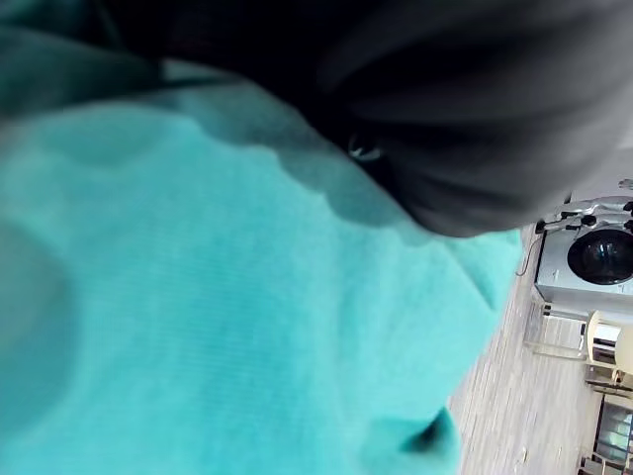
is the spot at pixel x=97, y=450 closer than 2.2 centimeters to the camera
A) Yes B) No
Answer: B
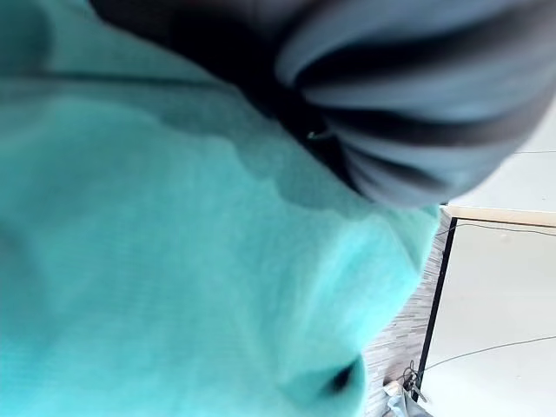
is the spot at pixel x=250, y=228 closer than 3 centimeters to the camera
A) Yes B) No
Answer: B
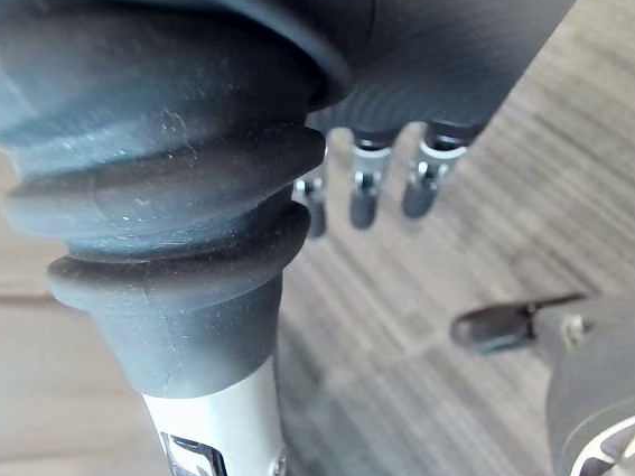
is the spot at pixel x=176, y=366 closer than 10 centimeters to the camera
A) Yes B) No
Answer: A
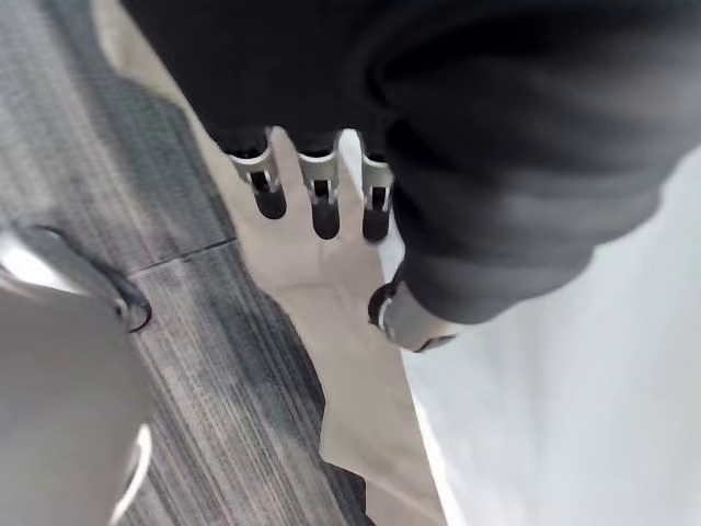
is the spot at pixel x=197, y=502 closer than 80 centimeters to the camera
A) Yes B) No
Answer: A
